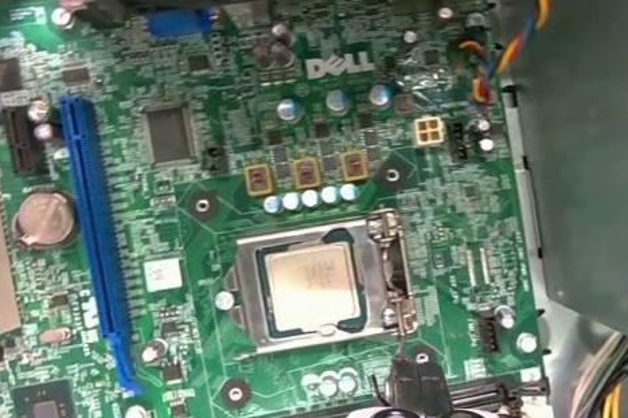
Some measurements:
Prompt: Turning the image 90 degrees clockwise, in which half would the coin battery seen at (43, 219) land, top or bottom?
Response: top

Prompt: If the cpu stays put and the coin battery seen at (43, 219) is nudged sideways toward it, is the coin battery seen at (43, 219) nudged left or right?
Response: right

